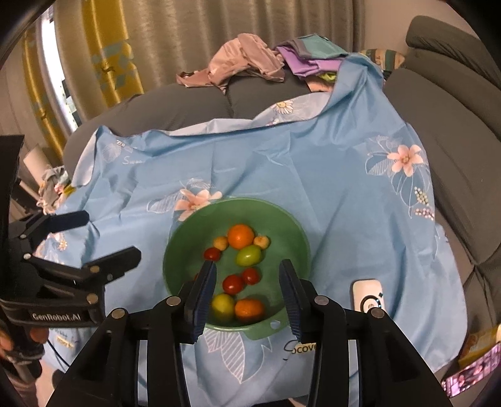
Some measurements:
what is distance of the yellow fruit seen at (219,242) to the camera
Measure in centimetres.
32.9
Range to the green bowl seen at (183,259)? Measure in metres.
0.296
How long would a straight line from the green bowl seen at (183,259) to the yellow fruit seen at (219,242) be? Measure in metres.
0.070
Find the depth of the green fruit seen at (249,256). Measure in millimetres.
298
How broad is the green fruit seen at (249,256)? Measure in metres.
0.043
